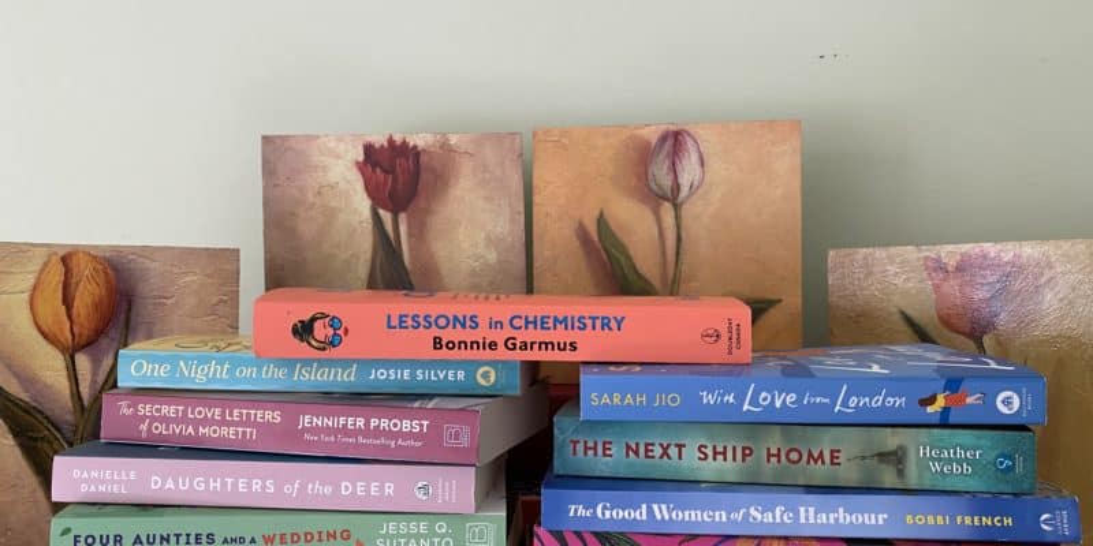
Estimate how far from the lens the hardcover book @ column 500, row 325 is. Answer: 0.538 metres
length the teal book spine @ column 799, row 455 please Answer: 0.215 metres
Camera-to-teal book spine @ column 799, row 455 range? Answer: 0.522 metres
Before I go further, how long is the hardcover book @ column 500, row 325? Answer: 0.232 metres
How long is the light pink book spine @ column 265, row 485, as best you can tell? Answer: 0.193 metres
